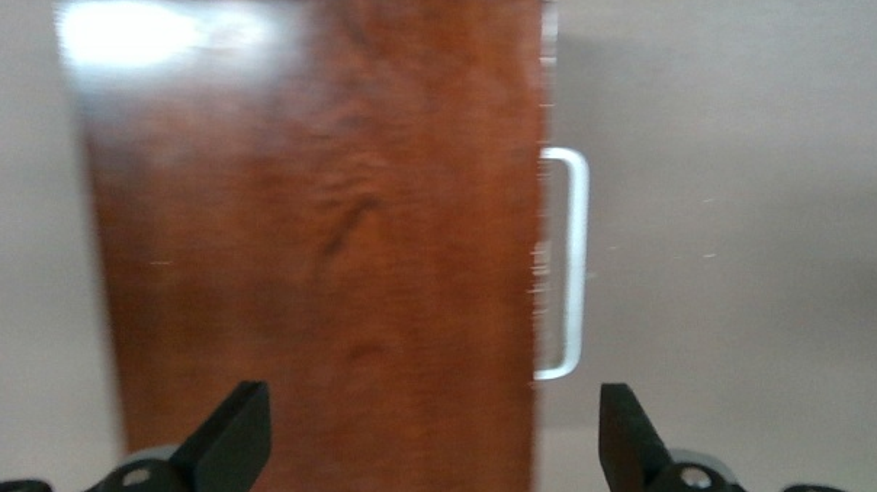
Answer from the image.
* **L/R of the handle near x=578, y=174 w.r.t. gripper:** right
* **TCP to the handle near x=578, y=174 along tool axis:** 37.5 centimetres
